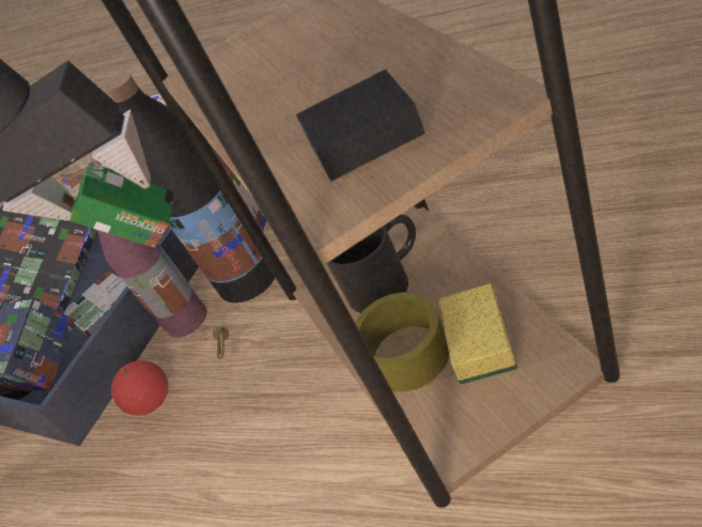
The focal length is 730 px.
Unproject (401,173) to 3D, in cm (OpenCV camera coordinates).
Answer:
(3.3, -5.8, 47.4)

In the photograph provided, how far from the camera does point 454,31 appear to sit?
122.4cm

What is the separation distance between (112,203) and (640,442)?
482 mm

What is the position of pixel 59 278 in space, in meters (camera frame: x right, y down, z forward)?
(-0.383, 0.019, 0.974)

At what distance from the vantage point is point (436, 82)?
0.534 m

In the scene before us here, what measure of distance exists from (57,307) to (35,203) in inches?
17.54

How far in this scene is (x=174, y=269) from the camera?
0.900 m

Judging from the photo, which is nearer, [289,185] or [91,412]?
[289,185]

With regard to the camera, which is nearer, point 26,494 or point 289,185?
point 289,185

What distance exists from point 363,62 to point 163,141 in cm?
28.8

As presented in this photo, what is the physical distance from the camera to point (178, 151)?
0.794m

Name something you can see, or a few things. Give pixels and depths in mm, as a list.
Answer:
- mug [375, 268]: 788 mm
- sponge [476, 335]: 719 mm
- box [360, 124]: 482 mm
- bottle [154, 283]: 875 mm

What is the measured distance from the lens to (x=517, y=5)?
47.68 inches

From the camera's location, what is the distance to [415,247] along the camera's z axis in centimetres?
88.4

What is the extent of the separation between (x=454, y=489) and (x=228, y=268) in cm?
39.4

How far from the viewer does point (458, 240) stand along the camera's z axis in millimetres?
867

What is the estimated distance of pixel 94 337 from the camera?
0.879 m
